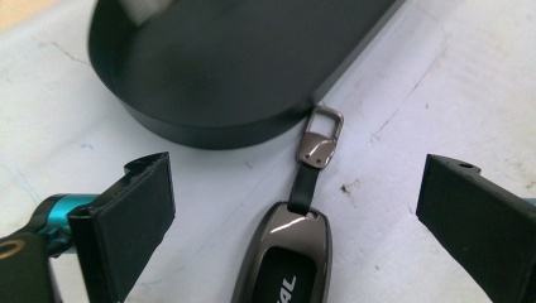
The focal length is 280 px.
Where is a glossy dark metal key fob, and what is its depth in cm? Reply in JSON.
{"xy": [287, 259], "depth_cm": 12.5}
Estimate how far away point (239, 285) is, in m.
0.123
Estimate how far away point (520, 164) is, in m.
0.172
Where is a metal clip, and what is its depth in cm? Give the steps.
Location: (322, 136)
Endpoints: (305, 131), (335, 142)
Span in the image = √((335 − 305)² + (142 − 131)²) = 32 px
Real span ≈ 1.9 cm
Depth = focal length × real span ÷ span in the image = 280 × 1.9 ÷ 32 = 16.6 cm
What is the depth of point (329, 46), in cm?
19.8
